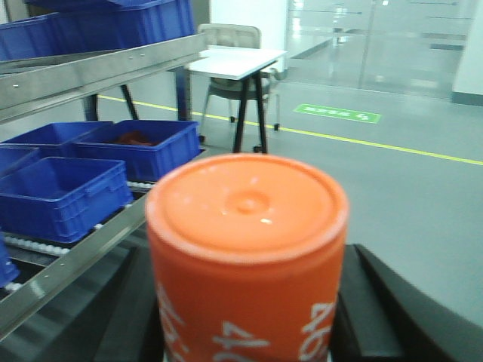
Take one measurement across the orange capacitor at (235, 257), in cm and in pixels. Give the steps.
Real size ≈ 4.2 cm
Edge pixels: (152, 257), (343, 257)
Size in the image = 343 - 152 = 191 px
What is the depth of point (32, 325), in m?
1.377
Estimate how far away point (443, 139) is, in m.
2.917
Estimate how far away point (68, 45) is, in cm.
147.0
